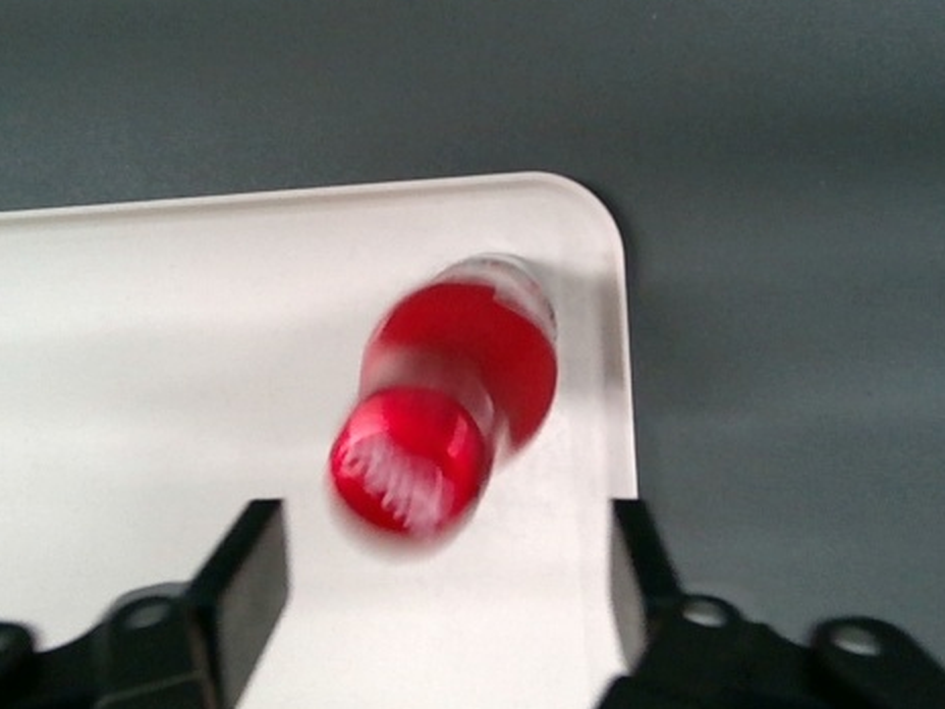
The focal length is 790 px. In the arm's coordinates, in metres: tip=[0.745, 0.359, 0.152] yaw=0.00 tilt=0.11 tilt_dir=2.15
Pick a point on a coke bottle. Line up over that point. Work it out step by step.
Coke bottle: pixel (447, 396)
Going straight down, the gripper lands at: (444, 511)
Error right in the picture ≈ 0.000 m
Error up in the picture ≈ 0.023 m
Picture right, in the arm's axes = (cos(yaw), sin(yaw)) = (cos(0.00), sin(0.00)) = (1.000, 0.000)
Picture up, in the arm's axes = (-sin(yaw), cos(yaw)) = (0.000, 1.000)
Move = error right × picture right + error up × picture up = 0.000 × (1.000, 0.000) + 0.023 × (0.000, 1.000) = (0.000, 0.023) m
Target = tip + move = (0.745, 0.359) + (0.000, 0.023) = (0.745, 0.382) m
Distance to move = √(0.000² + 0.023²) = 0.023 m
Lined up before moving (within 0.02 m)? 0.023 ≥ 0.02, so no
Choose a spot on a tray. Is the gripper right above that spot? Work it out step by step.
Tray: pixel (70, 365)
Going straight down, the gripper lands at: (444, 511)
Error right in the picture ≈ -0.174 m
Error up in the picture ≈ 0.008 m
Picture right, in the arm's axes = (cos(yaw), sin(yaw)) = (cos(0.00), sin(0.00)) = (1.000, 0.000)
Picture up, in the arm's axes = (-sin(yaw), cos(yaw)) = (0.000, 1.000)
Move = error right × picture right + error up × picture up = -0.174 × (1.000, 0.000) + 0.008 × (0.000, 1.000) = (-0.174, 0.008) m
Target = tip + move = (0.745, 0.359) + (-0.174, 0.008) = (0.571, 0.367) m
Distance to move = √((-0.174)² + 0.008²) = 0.174 m
Lined up (within 0.02 m)? 0.174 ≥ 0.02, so no
